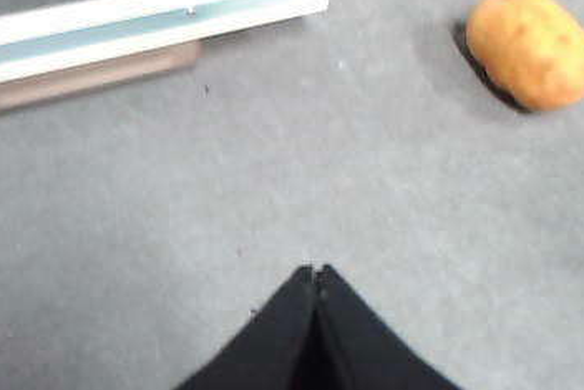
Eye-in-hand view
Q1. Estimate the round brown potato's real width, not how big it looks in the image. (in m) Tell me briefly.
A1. The round brown potato has a width of 0.062 m.

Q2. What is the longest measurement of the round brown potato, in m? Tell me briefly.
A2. The length of the round brown potato is about 0.087 m.

